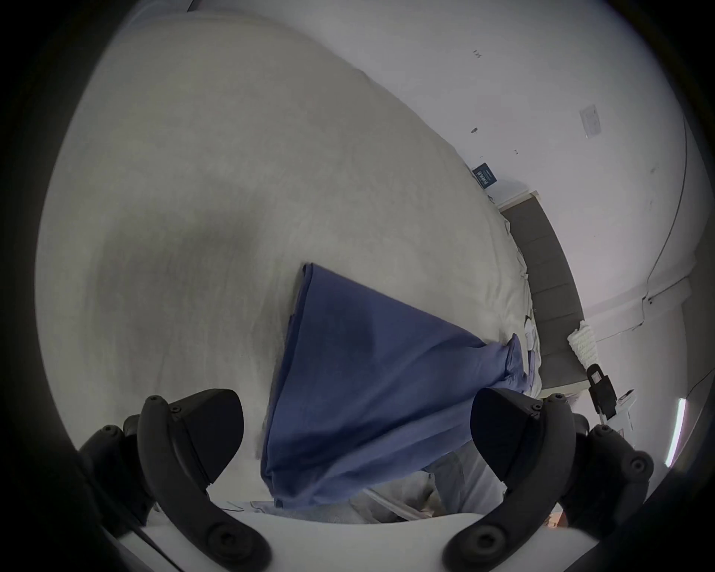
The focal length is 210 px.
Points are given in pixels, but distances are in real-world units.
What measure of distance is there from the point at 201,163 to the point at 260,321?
0.442 feet

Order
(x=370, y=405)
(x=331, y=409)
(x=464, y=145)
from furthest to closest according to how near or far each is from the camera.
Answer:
(x=464, y=145) → (x=370, y=405) → (x=331, y=409)

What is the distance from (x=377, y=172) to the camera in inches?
10.54

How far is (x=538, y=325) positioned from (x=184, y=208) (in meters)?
1.226

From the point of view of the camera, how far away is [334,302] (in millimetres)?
160

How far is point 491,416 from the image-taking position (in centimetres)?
6.2

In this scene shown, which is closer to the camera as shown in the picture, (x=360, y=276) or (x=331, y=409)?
(x=331, y=409)

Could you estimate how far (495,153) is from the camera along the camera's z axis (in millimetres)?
887

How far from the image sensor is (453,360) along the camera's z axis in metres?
0.248

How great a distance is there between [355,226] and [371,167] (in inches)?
4.73

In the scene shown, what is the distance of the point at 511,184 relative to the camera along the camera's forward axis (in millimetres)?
1039

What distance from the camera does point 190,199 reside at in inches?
4.31

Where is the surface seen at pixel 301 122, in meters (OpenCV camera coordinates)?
(-0.068, -0.199, 0.202)

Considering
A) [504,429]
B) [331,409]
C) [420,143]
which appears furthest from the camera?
[420,143]

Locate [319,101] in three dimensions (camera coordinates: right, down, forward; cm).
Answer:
(-5.9, -28.5, 24.2)

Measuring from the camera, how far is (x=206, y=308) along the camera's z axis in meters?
0.104

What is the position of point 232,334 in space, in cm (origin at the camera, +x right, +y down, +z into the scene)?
(-7.5, 2.9, 11.1)

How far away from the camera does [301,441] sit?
11.5cm

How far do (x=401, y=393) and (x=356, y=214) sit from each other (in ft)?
0.604

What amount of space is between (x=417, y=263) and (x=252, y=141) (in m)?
0.232

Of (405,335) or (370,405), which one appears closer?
(370,405)

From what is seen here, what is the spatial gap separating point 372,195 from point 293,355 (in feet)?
0.653

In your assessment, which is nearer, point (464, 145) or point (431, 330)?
point (431, 330)
